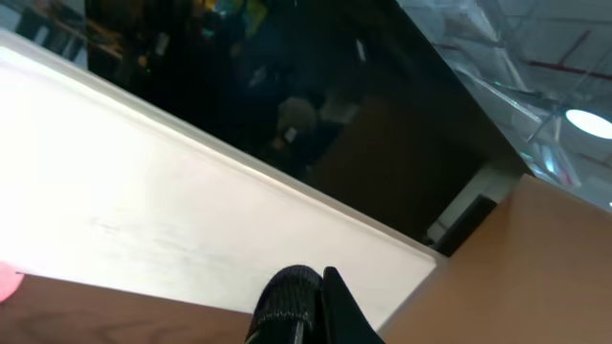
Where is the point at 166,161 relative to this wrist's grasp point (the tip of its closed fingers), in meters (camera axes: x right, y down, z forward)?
(-0.256, -0.054, 0.466)

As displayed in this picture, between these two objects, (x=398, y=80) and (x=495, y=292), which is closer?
(x=398, y=80)

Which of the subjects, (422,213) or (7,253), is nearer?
(7,253)

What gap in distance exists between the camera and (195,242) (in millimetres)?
664

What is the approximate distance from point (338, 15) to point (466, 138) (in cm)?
53.4

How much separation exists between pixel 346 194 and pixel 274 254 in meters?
0.242

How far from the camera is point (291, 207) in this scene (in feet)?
2.360

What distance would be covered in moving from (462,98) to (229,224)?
671 mm

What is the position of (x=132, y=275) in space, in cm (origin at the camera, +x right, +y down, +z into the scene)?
(-36.8, 21.6, 64.4)

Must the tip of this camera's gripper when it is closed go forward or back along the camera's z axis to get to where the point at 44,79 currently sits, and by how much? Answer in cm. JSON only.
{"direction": "forward", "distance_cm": 35.0}

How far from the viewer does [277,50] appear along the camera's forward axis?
59.6 centimetres

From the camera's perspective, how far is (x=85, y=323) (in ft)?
1.807

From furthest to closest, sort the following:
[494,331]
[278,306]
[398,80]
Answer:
[494,331] > [398,80] > [278,306]

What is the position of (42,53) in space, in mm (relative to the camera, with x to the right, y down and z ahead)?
(-387, -172, 447)

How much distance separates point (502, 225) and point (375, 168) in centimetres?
47.5

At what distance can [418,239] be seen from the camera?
103.9cm

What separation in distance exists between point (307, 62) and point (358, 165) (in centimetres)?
29.9

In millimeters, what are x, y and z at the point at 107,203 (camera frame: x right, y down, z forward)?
(-362, 55, 556)

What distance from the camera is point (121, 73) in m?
0.520

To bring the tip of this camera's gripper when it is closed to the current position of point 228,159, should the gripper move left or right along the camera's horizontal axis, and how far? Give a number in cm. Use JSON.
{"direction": "left", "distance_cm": 15.6}

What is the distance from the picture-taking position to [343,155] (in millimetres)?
768

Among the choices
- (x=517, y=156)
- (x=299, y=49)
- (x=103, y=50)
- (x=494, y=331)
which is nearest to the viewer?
(x=103, y=50)

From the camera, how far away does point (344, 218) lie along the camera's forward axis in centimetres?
80.3

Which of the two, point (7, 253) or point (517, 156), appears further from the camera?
point (517, 156)

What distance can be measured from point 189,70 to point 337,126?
0.334 metres

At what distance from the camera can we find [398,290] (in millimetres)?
1064

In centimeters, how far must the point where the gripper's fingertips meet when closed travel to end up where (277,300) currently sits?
2.6
